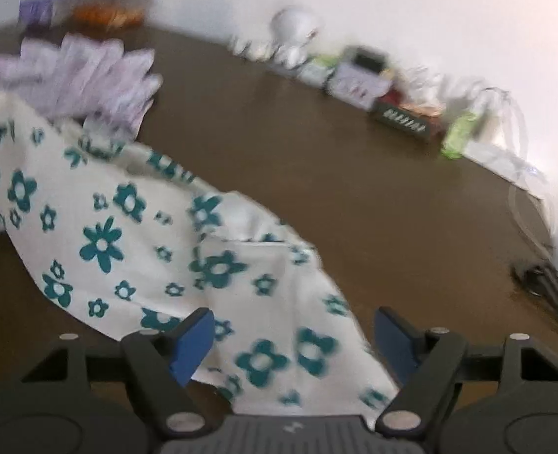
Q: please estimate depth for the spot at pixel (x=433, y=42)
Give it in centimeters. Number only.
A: 55.1
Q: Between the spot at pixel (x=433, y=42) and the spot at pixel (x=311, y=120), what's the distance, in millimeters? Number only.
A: 282
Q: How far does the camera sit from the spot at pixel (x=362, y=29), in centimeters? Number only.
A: 60.3
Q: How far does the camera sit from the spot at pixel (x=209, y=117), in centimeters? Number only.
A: 46.2
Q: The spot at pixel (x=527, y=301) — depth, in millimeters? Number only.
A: 326
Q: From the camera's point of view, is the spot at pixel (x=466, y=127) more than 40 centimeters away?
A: Yes.
